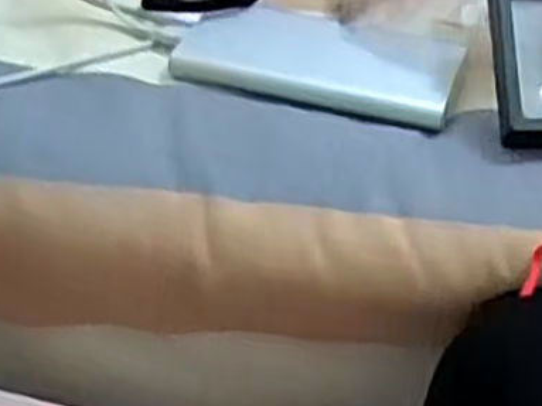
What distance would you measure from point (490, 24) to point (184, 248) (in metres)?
0.188

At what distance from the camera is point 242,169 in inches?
18.49

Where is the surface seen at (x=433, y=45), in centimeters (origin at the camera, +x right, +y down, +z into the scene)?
(8.7, -8.4, 52.5)

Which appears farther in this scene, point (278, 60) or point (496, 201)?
point (278, 60)

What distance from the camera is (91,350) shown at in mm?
513

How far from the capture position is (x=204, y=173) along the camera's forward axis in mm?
473

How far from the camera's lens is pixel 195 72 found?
0.520m

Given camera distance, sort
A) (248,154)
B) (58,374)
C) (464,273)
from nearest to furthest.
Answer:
(464,273)
(248,154)
(58,374)

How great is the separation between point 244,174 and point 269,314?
6.7 centimetres

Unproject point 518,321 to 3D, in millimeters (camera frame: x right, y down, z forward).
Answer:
(108, 52, 428)

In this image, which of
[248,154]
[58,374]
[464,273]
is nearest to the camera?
[464,273]

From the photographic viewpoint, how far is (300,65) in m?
0.514

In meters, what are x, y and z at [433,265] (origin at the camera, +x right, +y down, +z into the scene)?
(0.071, 0.027, 0.433)

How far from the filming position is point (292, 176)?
467 mm

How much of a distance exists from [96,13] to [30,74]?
61 mm

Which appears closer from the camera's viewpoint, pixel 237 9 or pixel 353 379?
pixel 353 379

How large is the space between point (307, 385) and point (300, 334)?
4.1cm

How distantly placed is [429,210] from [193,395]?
166 millimetres

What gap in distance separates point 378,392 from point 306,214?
0.114m

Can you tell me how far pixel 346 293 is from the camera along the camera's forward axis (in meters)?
0.446

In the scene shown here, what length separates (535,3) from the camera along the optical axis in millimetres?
482

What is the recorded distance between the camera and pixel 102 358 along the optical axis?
1.693 feet

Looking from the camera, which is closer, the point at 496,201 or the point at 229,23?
the point at 496,201
